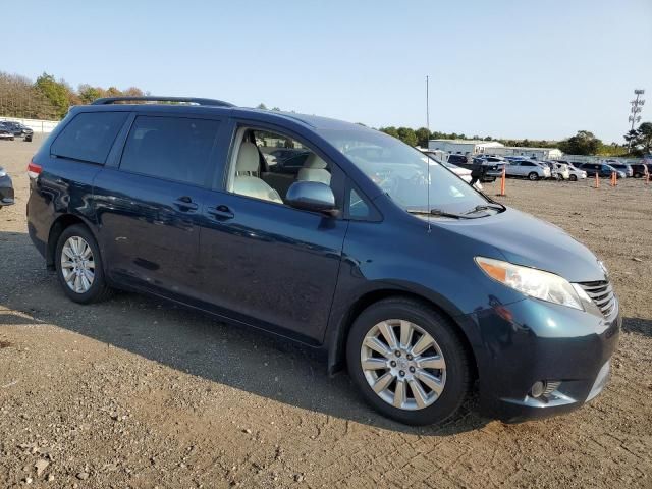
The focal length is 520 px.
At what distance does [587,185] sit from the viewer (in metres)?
34.5

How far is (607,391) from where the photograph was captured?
3711 millimetres

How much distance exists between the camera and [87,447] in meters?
2.79

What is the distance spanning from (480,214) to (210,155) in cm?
208

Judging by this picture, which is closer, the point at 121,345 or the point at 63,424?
the point at 63,424

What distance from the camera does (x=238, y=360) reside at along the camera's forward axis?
3.96 m

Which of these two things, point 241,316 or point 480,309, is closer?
point 480,309

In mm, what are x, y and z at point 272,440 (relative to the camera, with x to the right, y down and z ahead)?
(-304, 1114, 2959)

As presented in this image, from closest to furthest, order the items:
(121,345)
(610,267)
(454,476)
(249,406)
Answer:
(454,476) → (249,406) → (121,345) → (610,267)

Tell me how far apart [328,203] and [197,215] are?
1147mm

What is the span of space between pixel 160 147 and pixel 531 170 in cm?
4103

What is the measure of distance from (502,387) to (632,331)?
2.80 meters

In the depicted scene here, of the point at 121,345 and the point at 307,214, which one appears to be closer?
the point at 307,214

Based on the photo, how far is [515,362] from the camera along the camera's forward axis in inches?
111

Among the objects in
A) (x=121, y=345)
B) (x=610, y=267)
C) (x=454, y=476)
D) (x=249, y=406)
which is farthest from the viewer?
(x=610, y=267)

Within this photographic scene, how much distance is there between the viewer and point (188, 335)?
4367 millimetres

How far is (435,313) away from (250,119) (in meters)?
2.06

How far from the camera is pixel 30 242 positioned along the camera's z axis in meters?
7.25

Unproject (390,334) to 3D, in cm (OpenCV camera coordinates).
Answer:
(39, 55, 315)

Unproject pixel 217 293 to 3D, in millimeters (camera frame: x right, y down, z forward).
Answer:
(-811, 370, 3895)

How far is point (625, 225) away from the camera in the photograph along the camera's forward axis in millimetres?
12820

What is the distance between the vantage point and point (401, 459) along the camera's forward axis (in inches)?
112

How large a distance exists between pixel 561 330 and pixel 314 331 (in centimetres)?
150
